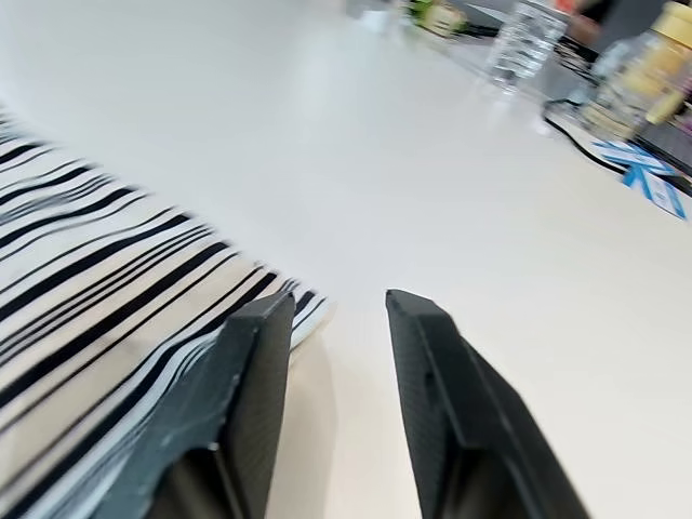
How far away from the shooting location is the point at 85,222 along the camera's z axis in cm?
15.4

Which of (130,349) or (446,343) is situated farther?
(130,349)

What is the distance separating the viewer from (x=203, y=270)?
15.5 cm

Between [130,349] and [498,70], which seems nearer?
[130,349]

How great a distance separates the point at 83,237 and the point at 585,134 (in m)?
0.599

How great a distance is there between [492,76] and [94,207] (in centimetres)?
55.6

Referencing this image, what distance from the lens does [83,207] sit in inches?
6.28

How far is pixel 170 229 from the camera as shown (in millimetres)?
165

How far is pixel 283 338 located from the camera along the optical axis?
0.091 m

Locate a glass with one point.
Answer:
(520, 44)

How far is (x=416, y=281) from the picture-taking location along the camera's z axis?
0.193 metres

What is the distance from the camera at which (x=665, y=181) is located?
1.420 ft

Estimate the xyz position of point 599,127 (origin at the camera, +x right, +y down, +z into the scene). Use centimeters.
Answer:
(36.5, -21.9, 46.7)

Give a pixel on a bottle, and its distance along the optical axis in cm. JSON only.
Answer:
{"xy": [653, 64], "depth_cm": 40.8}

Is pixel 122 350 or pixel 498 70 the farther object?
pixel 498 70

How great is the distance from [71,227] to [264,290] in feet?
0.297

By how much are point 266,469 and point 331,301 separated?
0.099 meters

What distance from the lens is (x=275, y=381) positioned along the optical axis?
0.080 metres

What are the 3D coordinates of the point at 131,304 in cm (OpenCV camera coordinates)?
(-8.7, 1.0, 13.4)
